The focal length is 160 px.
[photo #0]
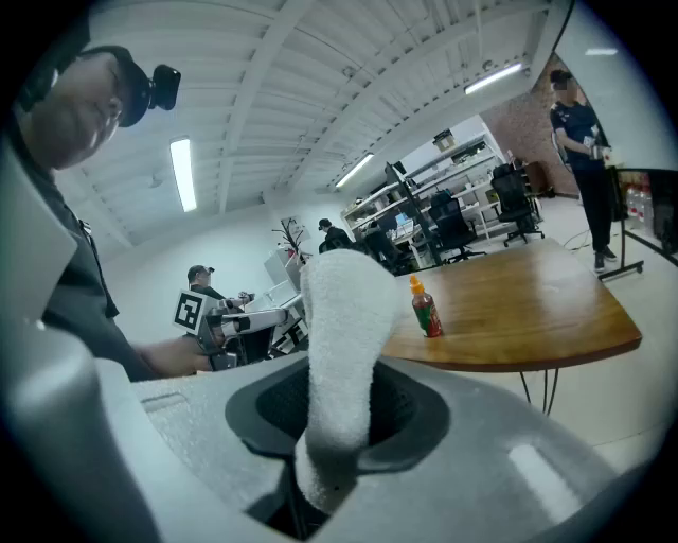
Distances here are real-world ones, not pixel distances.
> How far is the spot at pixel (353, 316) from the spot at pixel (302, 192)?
13.8 ft
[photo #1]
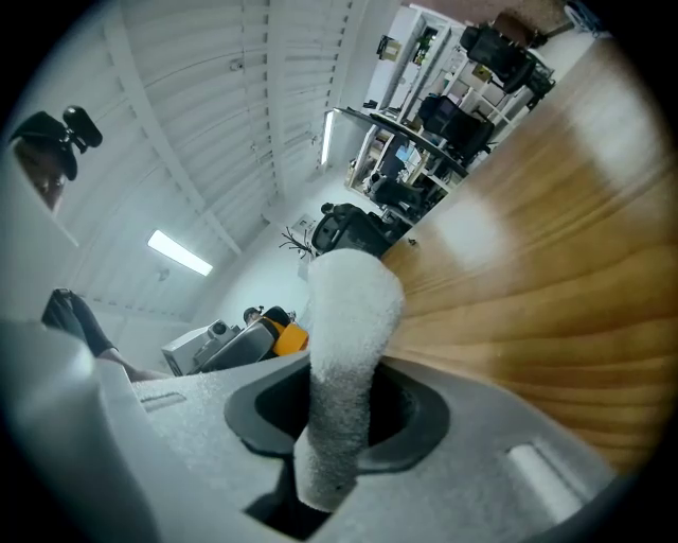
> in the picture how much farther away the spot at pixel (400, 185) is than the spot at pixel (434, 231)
5.3 ft
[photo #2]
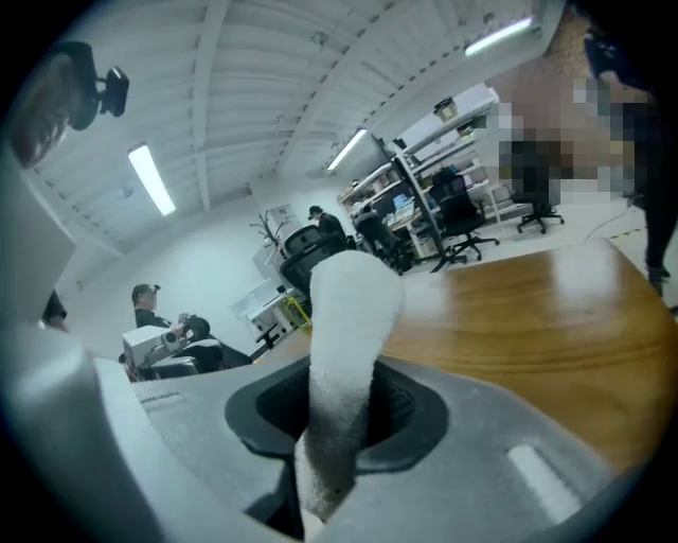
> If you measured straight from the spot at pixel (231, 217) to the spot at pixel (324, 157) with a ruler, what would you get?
8.0 ft
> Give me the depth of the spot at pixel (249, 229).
8.8 ft
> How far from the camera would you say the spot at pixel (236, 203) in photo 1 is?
7.4 ft
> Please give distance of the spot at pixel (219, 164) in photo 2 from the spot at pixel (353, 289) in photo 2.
9.9 ft
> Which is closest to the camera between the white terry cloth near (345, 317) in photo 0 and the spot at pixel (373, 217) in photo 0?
the white terry cloth near (345, 317) in photo 0
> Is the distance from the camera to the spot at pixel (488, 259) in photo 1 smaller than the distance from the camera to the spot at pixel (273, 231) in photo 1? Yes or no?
yes
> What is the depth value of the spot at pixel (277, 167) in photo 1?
8.2 ft
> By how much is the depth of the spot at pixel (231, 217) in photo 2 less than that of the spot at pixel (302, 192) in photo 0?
3.7 ft
